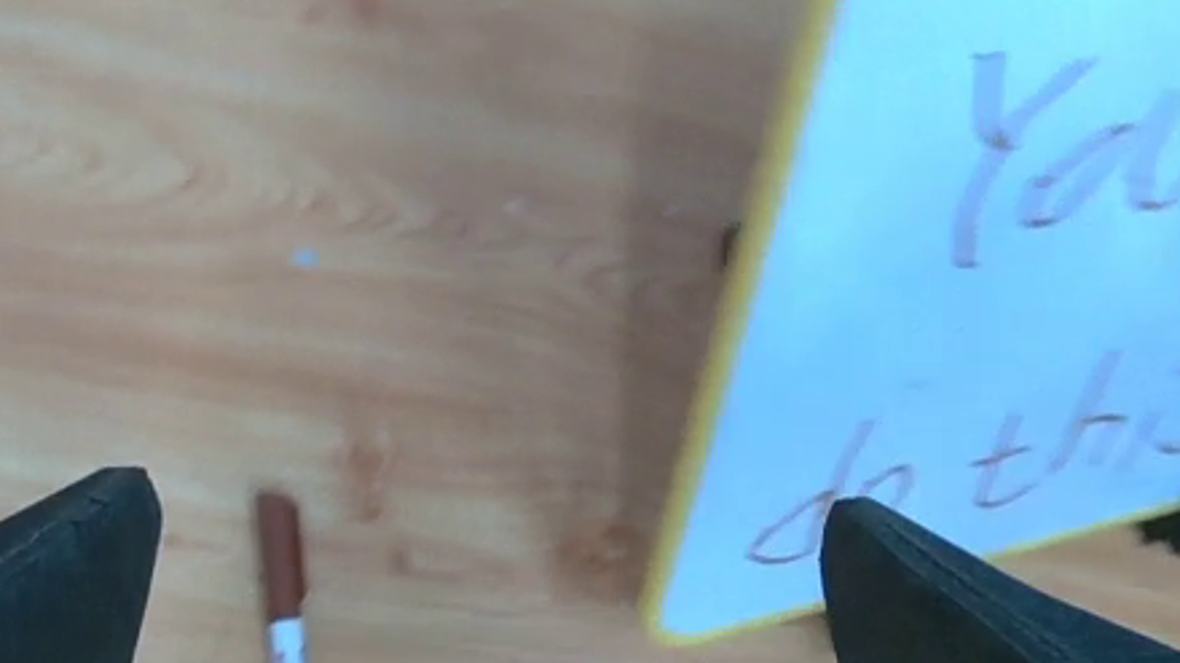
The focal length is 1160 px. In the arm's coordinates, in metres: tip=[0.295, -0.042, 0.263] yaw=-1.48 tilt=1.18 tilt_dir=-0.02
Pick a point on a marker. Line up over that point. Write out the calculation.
Marker: pixel (274, 511)
Where the gripper would land: (292, 628)
Error right in the picture: about -0.008 m
Error up in the picture: about 0.037 m
Picture right, in the arm's axes = (cos(yaw), sin(yaw)) = (cos(-1.48), sin(-1.48)) = (0.091, -0.996)
Picture up, in the arm's axes = (-sin(yaw), cos(yaw)) = (0.996, 0.091)
Move = error right * picture right + error up * picture up = -0.008 * (0.091, -0.996) + 0.037 * (0.996, 0.091) = (0.036, 0.011) m
Target = tip + move = (0.295, -0.042) + (0.036, 0.011) = (0.331, -0.031) m
Distance to move = sqrt(0.036^2 + 0.011^2) = 0.038 m
Already lined up (within 0.02 m)? 0.038 >= 0.02, so no
